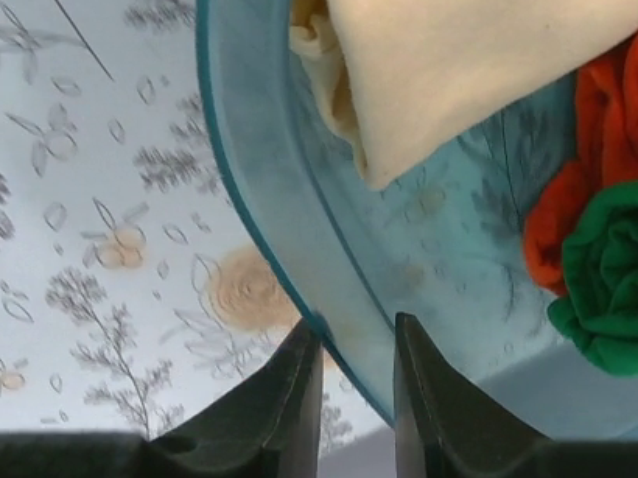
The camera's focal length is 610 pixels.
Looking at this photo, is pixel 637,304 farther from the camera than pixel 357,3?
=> yes
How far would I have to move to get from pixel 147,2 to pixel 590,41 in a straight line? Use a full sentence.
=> The estimated distance from pixel 590,41 to pixel 147,2 is 11.3 cm.
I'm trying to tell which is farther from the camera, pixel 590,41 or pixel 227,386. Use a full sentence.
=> Out of pixel 590,41 and pixel 227,386, the one further from the camera is pixel 227,386.
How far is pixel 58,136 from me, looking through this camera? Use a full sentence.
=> Seen from the camera, pixel 58,136 lies at a depth of 17.9 cm.
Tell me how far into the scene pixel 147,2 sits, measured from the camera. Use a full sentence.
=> In camera coordinates, pixel 147,2 has a depth of 16.5 cm.
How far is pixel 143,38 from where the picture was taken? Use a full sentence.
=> The distance between the camera and pixel 143,38 comes out to 17.0 cm.
